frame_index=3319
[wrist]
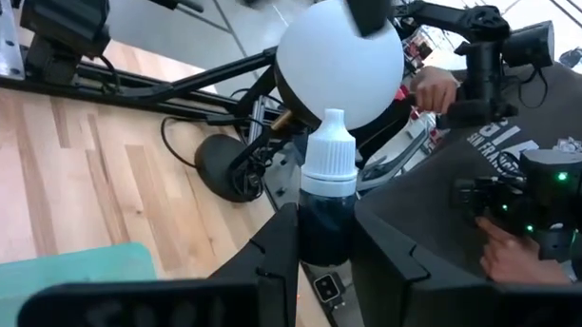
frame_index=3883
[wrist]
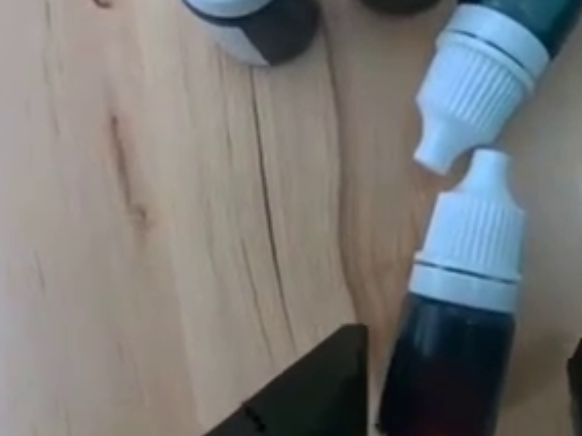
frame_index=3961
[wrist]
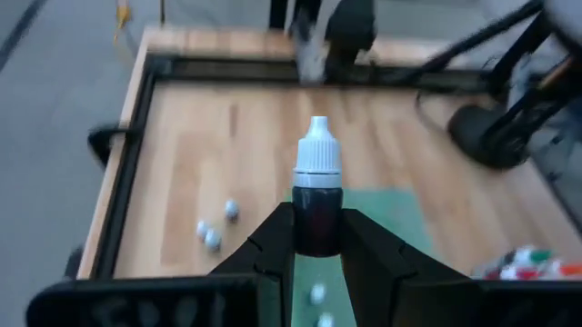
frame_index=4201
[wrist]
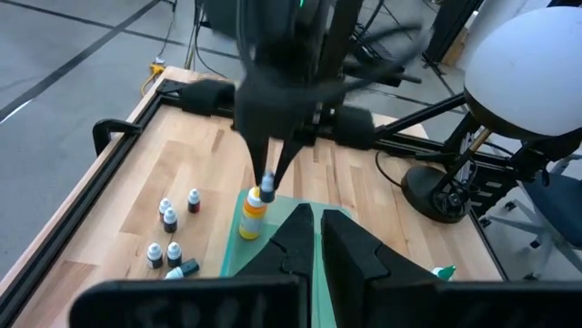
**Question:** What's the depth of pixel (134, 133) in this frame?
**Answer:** 564 mm.

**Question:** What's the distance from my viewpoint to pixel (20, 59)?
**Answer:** 2016 mm.

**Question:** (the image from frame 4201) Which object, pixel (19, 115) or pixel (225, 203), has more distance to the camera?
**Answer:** Pixel (19, 115).

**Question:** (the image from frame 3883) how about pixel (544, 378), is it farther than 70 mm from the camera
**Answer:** Yes.

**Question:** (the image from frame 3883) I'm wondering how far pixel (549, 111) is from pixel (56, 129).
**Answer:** 88 mm.

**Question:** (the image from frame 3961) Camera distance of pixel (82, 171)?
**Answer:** 1345 mm.

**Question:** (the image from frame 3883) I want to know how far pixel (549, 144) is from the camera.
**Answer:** 111 mm.

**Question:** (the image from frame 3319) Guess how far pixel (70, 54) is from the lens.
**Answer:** 432 mm.

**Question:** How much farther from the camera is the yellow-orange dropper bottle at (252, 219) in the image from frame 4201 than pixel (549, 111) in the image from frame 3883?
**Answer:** 330 mm.

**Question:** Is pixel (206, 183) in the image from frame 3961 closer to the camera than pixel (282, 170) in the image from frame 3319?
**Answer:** Yes.

